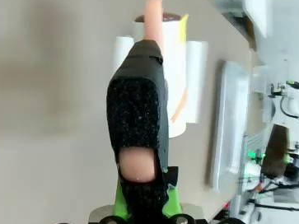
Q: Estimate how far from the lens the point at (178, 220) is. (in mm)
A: The estimated depth of the point at (178, 220) from the camera is 107 mm.
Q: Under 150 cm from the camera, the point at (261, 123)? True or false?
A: false
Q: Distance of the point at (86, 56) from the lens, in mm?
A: Seen from the camera, the point at (86, 56) lies at a depth of 331 mm.
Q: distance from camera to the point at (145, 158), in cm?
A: Relative to the camera, the point at (145, 158) sits at a depth of 10.6 cm.
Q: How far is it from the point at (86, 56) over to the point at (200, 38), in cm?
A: The straight-line distance between the point at (86, 56) and the point at (200, 38) is 37.4 cm.
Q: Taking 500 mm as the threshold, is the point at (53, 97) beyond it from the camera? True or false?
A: false
